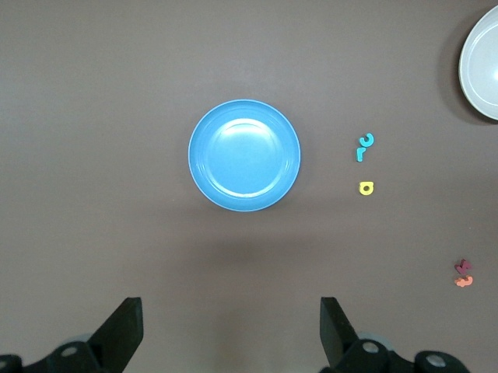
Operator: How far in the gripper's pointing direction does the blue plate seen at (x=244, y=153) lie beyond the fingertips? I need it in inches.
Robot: 15.5 inches
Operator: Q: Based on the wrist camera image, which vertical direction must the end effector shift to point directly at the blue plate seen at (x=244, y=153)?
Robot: up
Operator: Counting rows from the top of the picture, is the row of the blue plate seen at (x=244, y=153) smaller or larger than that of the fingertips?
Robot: smaller
